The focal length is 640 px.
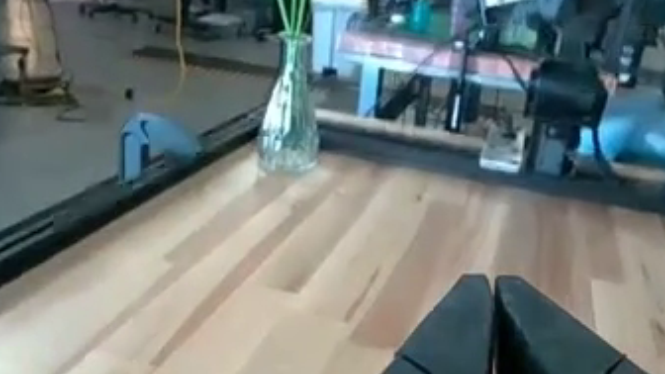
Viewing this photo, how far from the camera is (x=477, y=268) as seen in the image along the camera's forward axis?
1.792ft

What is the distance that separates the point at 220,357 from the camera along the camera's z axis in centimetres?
41.3

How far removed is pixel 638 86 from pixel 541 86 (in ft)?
4.448

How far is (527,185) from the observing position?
29.16 inches

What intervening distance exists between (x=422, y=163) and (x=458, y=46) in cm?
109.2

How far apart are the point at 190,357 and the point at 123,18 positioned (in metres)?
5.591

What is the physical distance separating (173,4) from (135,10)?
0.289m

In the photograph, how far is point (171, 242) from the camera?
552 mm

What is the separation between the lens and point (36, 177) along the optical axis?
2.966 m

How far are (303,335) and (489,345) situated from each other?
376mm

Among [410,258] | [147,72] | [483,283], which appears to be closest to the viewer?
[483,283]

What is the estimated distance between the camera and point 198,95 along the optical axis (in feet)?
14.506

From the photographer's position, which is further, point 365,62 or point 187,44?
point 187,44

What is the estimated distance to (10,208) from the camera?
266.3 centimetres

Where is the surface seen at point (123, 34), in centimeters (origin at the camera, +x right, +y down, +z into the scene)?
(-163.9, -122.2, 549.5)

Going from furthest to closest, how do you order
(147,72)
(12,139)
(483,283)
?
1. (147,72)
2. (12,139)
3. (483,283)

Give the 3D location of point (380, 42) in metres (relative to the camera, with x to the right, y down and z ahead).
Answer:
(0.147, -0.420, 1.875)

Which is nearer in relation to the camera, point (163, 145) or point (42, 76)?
point (163, 145)

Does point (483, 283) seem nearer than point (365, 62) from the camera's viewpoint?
Yes

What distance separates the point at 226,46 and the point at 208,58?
276mm

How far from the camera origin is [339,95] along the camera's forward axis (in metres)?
2.547

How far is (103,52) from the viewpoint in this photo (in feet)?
16.723

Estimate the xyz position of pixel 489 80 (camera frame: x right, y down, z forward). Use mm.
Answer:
(441, -298, 1750)
